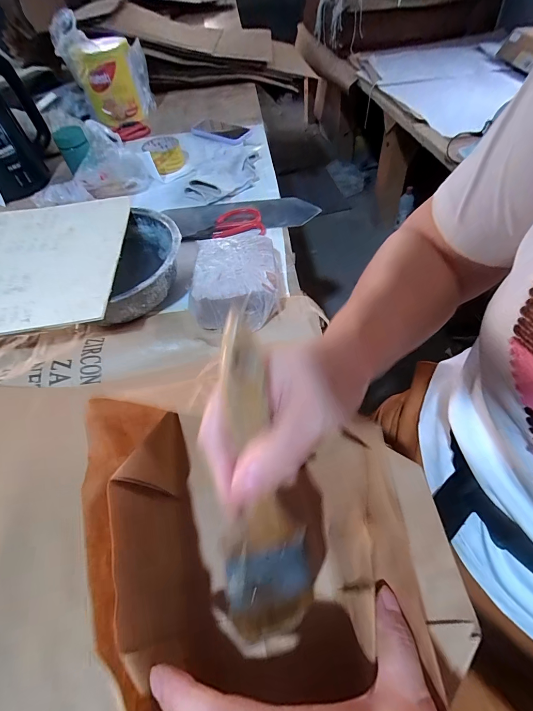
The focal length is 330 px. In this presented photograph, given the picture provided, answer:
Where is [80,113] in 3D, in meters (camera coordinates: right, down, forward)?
(-0.570, -0.739, 1.007)

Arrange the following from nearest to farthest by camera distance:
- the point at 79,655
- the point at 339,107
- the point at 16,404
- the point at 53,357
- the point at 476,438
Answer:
the point at 79,655, the point at 476,438, the point at 16,404, the point at 53,357, the point at 339,107

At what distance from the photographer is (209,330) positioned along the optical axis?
18.28 inches

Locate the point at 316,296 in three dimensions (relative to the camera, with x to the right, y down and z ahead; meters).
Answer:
(0.248, -0.288, 1.618)

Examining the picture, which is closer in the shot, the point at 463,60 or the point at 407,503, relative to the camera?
the point at 407,503

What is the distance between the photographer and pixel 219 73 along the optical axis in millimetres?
1124

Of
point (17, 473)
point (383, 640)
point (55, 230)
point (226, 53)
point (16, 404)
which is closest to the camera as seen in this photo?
point (383, 640)

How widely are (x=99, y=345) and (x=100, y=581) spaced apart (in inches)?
13.33

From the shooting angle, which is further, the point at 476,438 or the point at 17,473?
the point at 17,473

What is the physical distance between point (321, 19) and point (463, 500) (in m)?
2.232

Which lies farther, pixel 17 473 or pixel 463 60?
pixel 463 60

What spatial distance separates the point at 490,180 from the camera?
229mm

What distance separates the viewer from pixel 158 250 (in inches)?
20.58

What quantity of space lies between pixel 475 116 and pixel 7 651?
1.883m

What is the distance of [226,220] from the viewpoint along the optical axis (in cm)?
61.7

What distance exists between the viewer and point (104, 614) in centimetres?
17.2

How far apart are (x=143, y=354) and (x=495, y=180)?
1.337 feet

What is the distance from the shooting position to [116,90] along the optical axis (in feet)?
3.098

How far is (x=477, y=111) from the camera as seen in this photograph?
4.319 feet

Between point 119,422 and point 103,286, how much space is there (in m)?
0.230

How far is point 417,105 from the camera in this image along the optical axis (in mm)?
1322

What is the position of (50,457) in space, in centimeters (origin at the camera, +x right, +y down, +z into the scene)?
(-20.2, 9.5, 30.9)

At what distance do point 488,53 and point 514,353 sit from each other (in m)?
1.949
